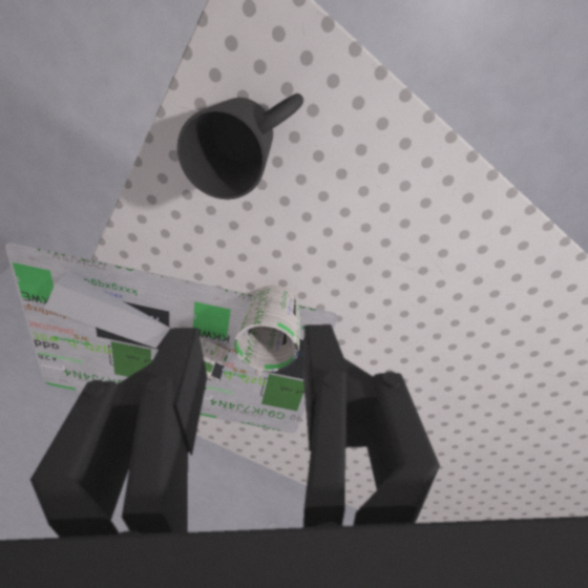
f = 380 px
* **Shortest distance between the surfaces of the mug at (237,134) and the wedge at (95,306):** 25.0cm
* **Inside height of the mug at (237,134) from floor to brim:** 8.1cm
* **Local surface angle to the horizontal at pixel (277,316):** 88°
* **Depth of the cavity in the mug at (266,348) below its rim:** 7.5cm
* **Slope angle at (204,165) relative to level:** 87°
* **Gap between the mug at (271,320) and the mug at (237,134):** 13.8cm
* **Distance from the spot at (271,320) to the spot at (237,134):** 18.9cm
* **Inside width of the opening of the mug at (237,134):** 6.6cm
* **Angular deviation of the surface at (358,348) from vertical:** 90°
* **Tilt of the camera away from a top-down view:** 36°
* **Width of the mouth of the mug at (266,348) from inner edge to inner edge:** 6.6cm
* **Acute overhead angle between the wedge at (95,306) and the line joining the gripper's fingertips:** 37°
